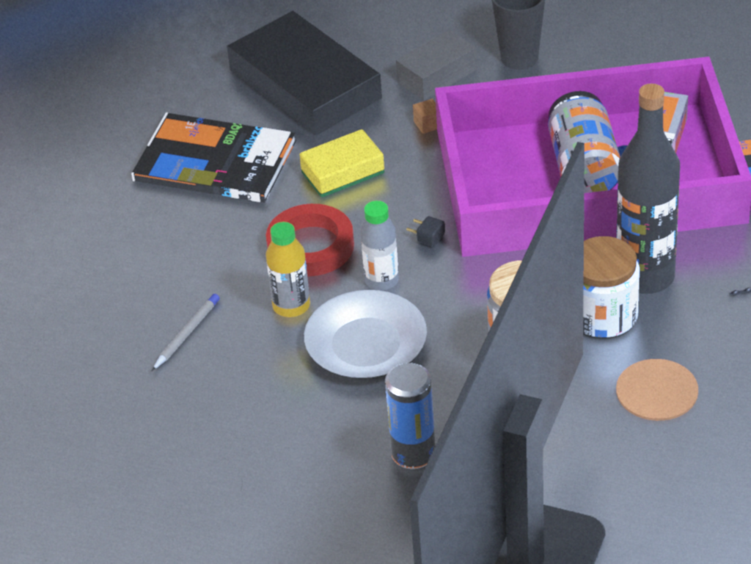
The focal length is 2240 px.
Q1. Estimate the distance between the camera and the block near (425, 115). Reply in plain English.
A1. It's about 3.09 metres away.

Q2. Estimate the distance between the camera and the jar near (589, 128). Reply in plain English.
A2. It's about 2.96 metres away.

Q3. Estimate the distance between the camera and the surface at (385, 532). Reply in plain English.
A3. It's about 2.60 metres away.

